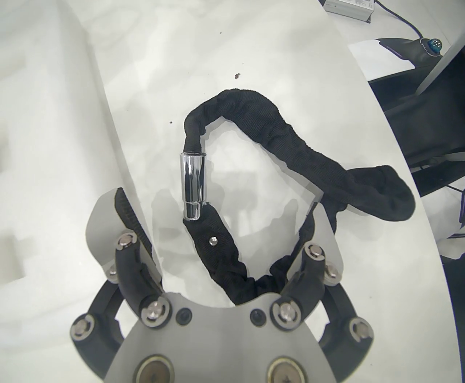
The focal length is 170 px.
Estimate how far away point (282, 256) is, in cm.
15.3
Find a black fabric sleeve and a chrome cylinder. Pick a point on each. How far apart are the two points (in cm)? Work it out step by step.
Black fabric sleeve: at (291, 151), depth ≈ 14.0 cm
Chrome cylinder: at (193, 188), depth ≈ 12.3 cm
Difference in the image plane ≈ 8.2 cm
Depth difference = 14.0 - 12.3 = 1.7 cm
Distance = √(difference in the image plane² + depth difference²) = √(8.2² + 1.7²) = 8.4 cm
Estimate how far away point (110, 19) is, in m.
0.184
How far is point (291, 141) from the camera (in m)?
0.143
